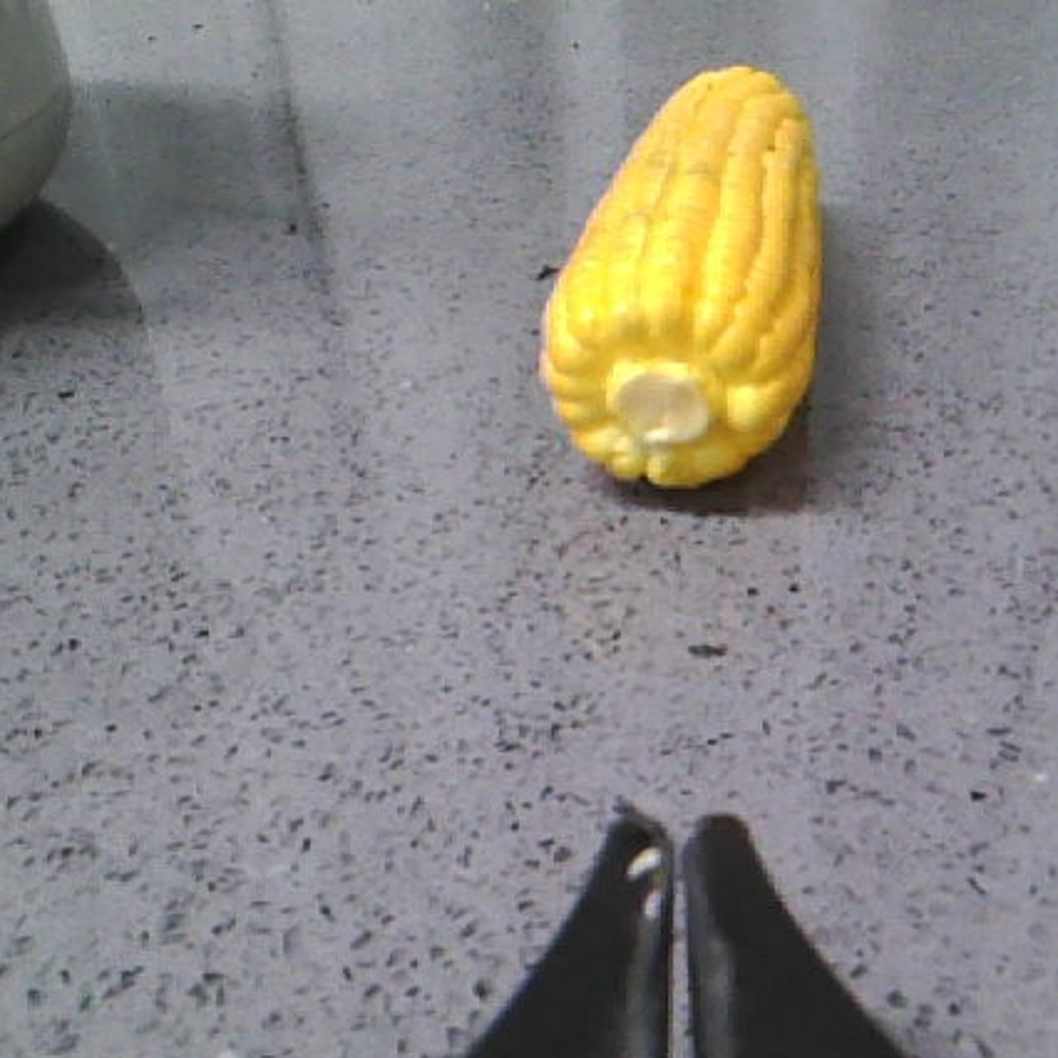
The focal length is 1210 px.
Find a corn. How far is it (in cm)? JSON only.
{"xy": [689, 274], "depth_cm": 21.5}
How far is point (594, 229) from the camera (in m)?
0.241
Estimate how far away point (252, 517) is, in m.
0.235
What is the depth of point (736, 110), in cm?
28.6
